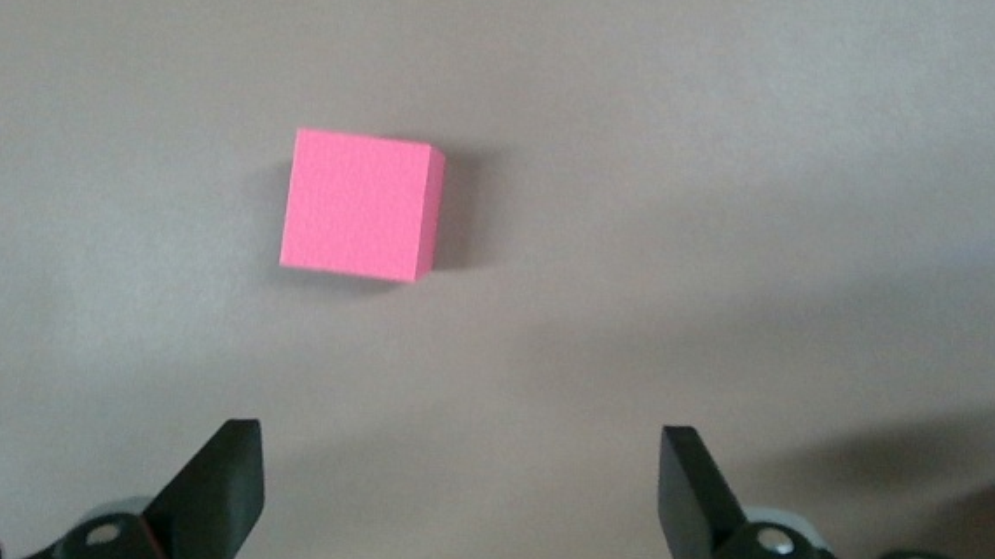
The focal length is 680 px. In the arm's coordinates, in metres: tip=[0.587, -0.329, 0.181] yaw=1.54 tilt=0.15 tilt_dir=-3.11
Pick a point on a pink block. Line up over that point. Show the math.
Pink block: at (365, 194)
Spot straight below the gripper: (489, 346)
Error right in the image ~ -0.050 m
Error up in the image ~ 0.075 m
Image right, in the arm's axes = (cos(yaw), sin(yaw)) = (cos(1.54), sin(1.54)) = (0.031, 1.000)
Image up, in the arm's axes = (-sin(yaw), cos(yaw)) = (-1.000, 0.031)
Move = error right * image right + error up * image up = -0.050 * (0.031, 1.000) + 0.075 * (-1.000, 0.031) = (-0.077, -0.048) m
Goal = tip + move = (0.587, -0.329) + (-0.077, -0.048) = (0.510, -0.377) m
Distance to move = sqrt((-0.077)**2 + (-0.048)**2) = 0.091 m
Lined up before the move (within 0.02 m)? 0.091 >= 0.02, so no
